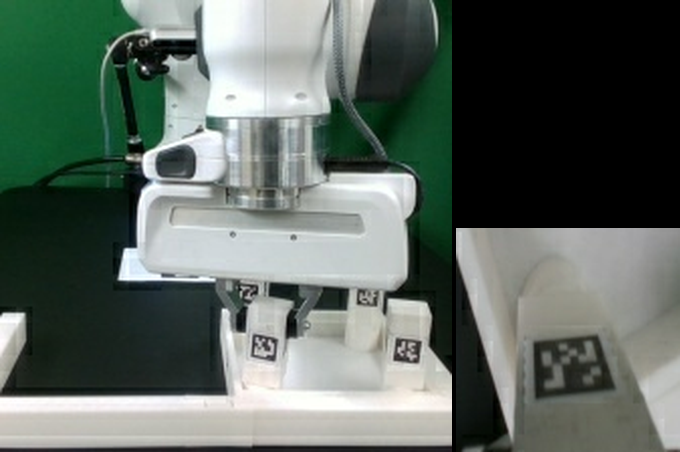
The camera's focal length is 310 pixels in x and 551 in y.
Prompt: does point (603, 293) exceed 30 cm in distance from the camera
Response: Nope.

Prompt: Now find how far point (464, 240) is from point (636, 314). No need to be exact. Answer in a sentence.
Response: The distance of point (636, 314) from point (464, 240) is about 8 cm.

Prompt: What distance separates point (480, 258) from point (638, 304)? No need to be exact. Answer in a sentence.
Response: From point (480, 258) to point (638, 304) it is 7 cm.

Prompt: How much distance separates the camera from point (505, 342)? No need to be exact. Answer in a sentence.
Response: From the look of it, point (505, 342) is 12 cm from the camera.

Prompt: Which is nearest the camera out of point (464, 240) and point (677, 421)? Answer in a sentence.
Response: For point (464, 240) versus point (677, 421), closer to the camera is point (464, 240).

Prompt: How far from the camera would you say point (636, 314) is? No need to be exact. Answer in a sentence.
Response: The range from the camera to point (636, 314) is 15 cm.

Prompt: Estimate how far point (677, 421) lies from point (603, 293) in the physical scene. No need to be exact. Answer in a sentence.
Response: The 3D distance between point (603, 293) and point (677, 421) comes to 4 cm.

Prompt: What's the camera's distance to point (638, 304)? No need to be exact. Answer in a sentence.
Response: From the look of it, point (638, 304) is 15 cm from the camera.

